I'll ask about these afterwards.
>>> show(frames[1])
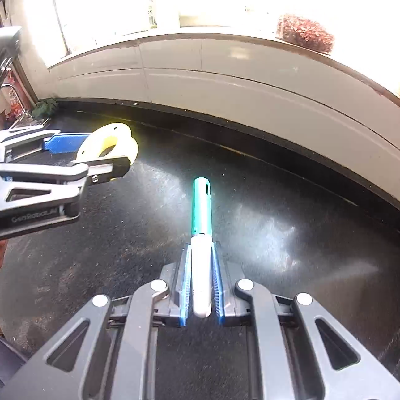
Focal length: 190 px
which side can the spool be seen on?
left
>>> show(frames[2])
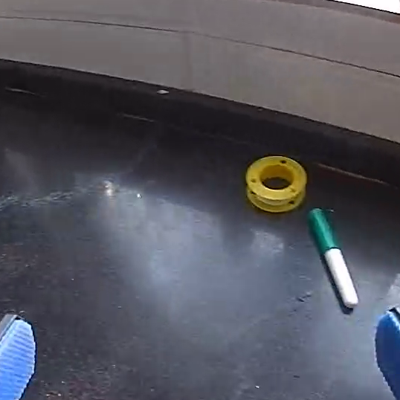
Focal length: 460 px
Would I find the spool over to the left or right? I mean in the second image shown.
right
